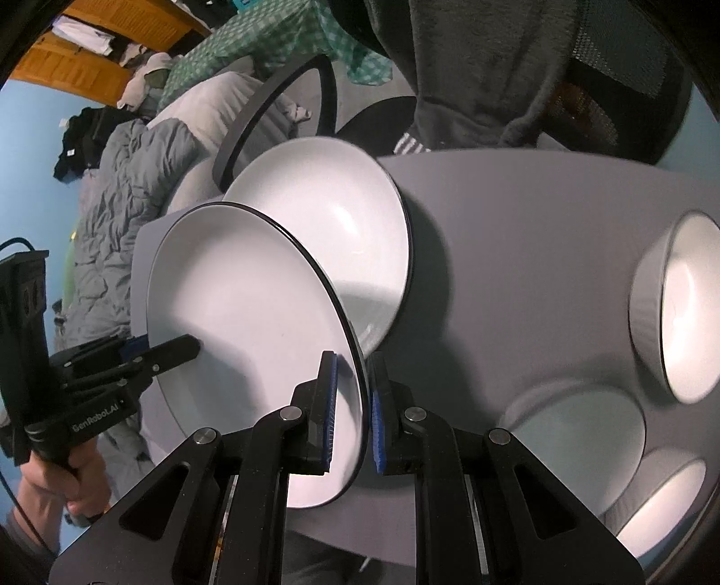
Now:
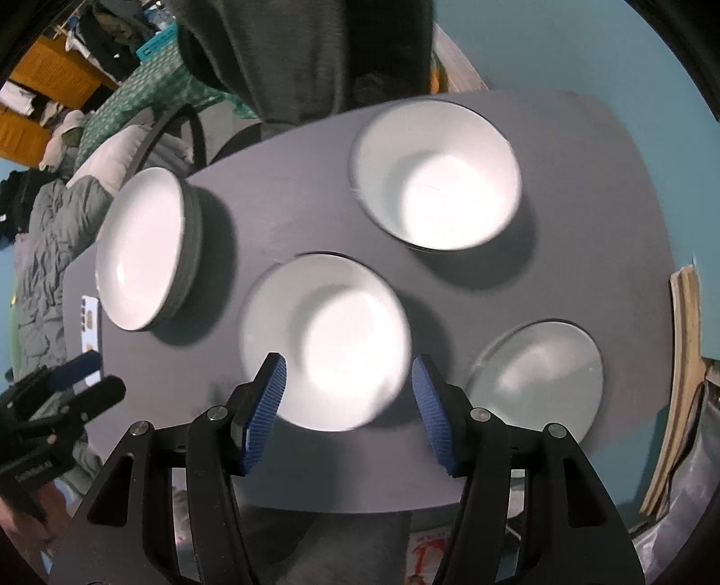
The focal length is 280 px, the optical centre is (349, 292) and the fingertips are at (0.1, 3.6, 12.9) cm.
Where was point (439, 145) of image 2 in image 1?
[685, 249]
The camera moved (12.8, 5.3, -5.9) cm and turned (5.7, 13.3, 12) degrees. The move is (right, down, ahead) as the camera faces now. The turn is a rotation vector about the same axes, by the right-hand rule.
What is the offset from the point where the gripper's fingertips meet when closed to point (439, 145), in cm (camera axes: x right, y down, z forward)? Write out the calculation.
Same point in image 1: (685, 249)
Lens distortion: too large to triangulate
Depth: about 18.6 cm
Right of the camera: about 7.0 cm
Down from the camera: about -11.3 cm
From the fingertips = (right, down, depth) - fingertips = (7.0, -11.3, 18.6) - (0.1, 3.6, 12.9) = (6.9, -14.9, 5.7) cm
Between the fingers? no
